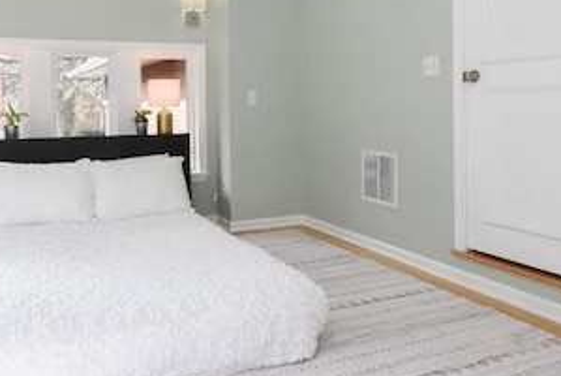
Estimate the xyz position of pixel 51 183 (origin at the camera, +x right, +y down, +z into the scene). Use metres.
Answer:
(-1.46, -0.03, 3.31)

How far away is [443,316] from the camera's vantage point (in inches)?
118

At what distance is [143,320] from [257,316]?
1.53 feet

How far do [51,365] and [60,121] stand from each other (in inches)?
108

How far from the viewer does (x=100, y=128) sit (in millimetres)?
4393

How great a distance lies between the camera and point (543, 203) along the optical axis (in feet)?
9.75

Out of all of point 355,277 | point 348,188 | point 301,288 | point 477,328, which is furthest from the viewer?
point 348,188

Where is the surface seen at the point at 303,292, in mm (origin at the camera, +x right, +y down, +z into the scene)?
(76, 422, 2400)

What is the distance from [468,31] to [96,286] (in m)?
2.46

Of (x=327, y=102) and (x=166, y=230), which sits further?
(x=327, y=102)

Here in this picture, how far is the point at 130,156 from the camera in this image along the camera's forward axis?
421 cm

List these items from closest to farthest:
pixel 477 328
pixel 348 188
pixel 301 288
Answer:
pixel 301 288
pixel 477 328
pixel 348 188

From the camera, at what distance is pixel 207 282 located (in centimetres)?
230

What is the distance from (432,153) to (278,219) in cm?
160

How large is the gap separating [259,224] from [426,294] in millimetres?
1689

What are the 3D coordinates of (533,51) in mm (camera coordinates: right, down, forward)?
(1267, -708, 2877)

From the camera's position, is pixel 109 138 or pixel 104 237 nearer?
pixel 104 237

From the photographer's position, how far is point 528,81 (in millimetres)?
2932

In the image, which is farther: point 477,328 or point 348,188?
point 348,188

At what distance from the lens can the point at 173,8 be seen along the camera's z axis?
4.40 meters

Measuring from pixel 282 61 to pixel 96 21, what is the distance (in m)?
1.59

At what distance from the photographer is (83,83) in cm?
425

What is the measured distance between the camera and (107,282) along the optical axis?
7.33ft
